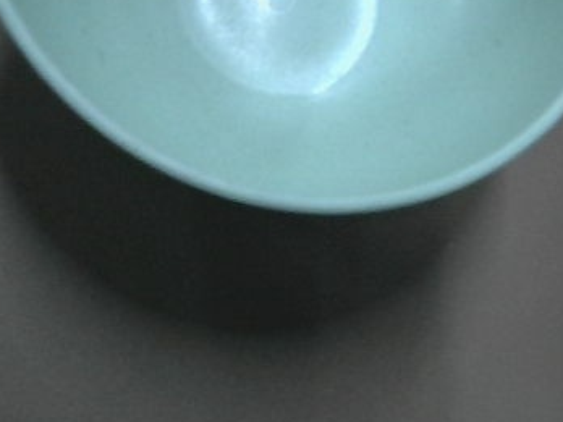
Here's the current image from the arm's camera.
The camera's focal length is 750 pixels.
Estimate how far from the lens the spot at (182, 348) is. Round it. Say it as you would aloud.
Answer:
nineteen centimetres
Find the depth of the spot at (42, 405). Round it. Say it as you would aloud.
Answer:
eighteen centimetres
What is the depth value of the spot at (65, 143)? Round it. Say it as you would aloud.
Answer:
nineteen centimetres
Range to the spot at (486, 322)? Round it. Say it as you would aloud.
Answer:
twenty centimetres
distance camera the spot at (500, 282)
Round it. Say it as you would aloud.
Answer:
twenty centimetres
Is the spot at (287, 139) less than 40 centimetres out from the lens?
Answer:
yes
